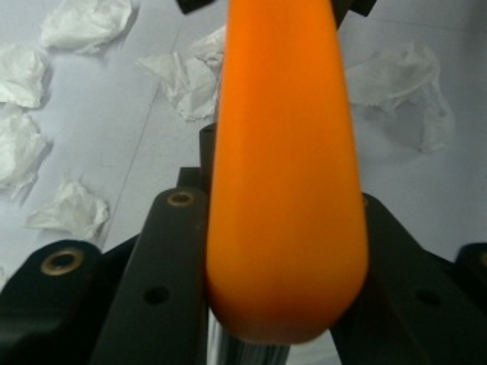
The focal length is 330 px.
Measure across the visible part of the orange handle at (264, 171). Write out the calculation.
Physical size ≈ 3.0 cm
Edges: (215, 171), (356, 171)
Size in pixels = 356 - 215 = 141 px
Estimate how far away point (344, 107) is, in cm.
7.4
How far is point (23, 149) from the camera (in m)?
0.206
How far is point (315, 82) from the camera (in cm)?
7.3
